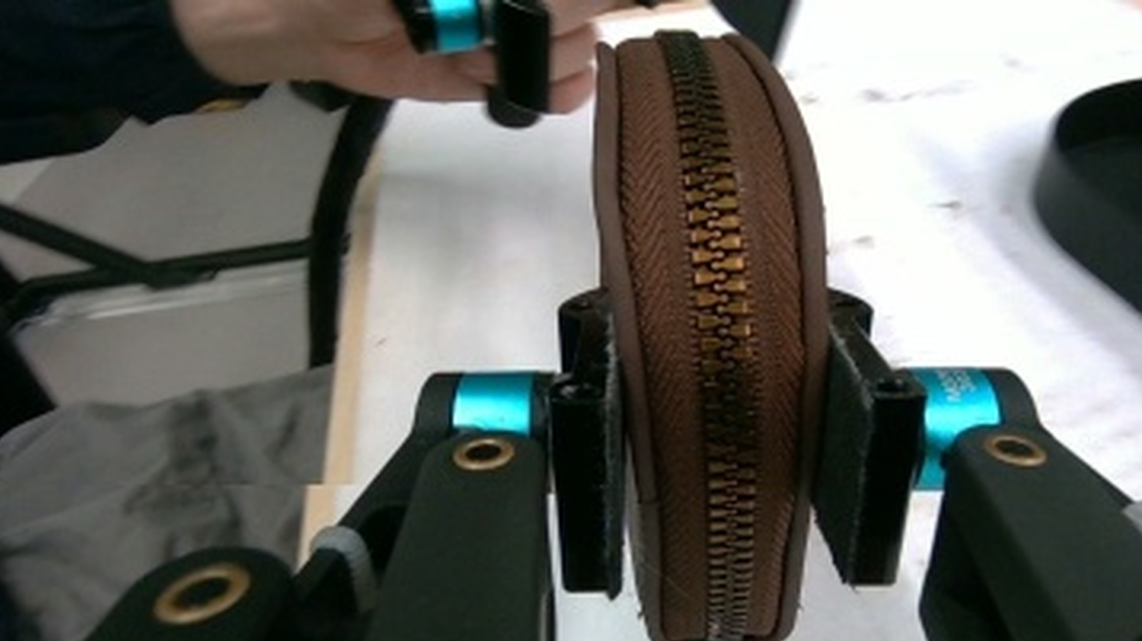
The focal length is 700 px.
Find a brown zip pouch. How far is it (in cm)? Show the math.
Location: (706, 199)
Opposite edges: (620, 351), (823, 329)
Span in the image = sqrt((823 - 620)**2 + (351 - 329)**2) = 204 px
Physical span ~ 2.8 cm
Distance = focal length * physical span / span in the image = 700 * 2.8 / 204 = 9.6 cm
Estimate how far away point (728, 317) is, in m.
0.092
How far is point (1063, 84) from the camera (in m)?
0.391
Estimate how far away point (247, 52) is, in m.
0.265
